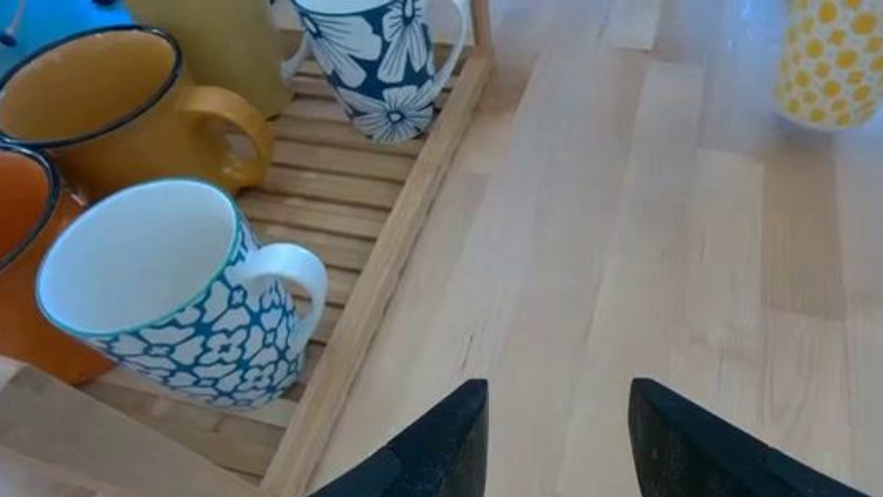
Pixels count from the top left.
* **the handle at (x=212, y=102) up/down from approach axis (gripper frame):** 6 centimeters up
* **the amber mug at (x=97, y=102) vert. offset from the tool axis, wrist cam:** 6 centimeters up
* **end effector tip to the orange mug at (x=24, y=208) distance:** 33 centimeters
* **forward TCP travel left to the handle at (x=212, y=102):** 25 centimeters
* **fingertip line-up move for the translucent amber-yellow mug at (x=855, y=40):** 19 centimeters to the right / 9 centimeters up
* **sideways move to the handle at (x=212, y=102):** 19 centimeters to the left
